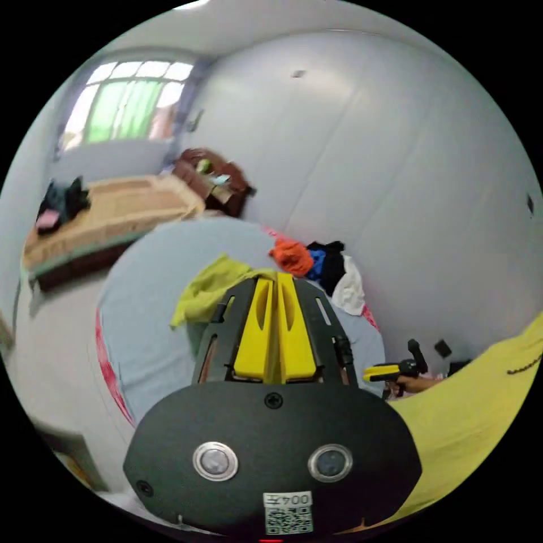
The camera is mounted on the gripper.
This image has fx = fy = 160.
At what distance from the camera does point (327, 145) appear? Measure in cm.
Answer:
That's 95.8 centimetres.
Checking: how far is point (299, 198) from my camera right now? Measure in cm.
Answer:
Roughly 127.8 centimetres from the viewpoint.
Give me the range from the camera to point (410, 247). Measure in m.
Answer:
Estimated at 0.860 metres.
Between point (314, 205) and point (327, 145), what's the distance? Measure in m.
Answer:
About 0.522 metres apart.
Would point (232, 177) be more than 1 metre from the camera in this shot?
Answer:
yes
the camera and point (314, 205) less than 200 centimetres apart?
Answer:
yes
